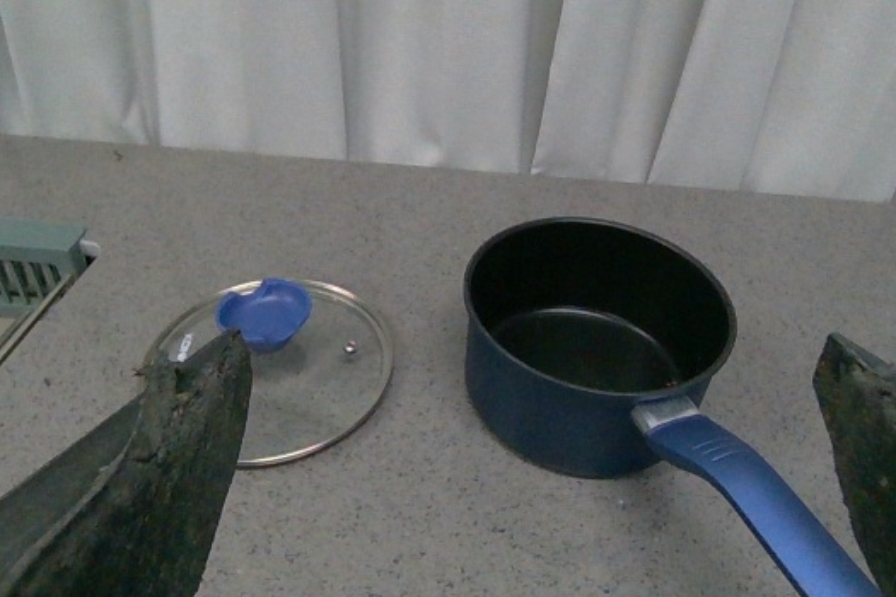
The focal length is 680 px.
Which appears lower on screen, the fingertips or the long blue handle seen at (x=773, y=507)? the long blue handle seen at (x=773, y=507)
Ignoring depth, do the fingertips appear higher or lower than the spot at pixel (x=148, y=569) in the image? higher
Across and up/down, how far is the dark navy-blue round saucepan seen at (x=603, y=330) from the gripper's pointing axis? right by 0.096 m / down by 0.257 m
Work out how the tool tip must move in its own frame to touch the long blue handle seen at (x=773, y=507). right by 0.123 m / down by 0.181 m / forward by 0.112 m
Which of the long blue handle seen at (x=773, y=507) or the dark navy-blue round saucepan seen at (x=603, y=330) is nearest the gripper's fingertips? the long blue handle
